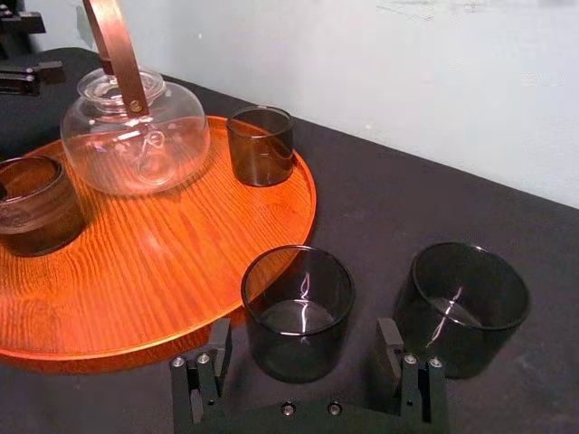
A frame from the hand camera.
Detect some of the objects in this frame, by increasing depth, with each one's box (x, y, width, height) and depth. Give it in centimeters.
- dark glass cup: [394, 242, 136, 136]; 25.8 cm
- dark glass cup: [242, 246, 113, 136]; 26.4 cm
- dark glass cup: [0, 156, 84, 101]; 27.4 cm
- round wooden tray: [0, 118, 317, 255]; 27.8 cm
- clear glass teapot: [61, 0, 149, 194]; 31.4 cm
- dark glass cup: [226, 106, 67, 80]; 33.1 cm

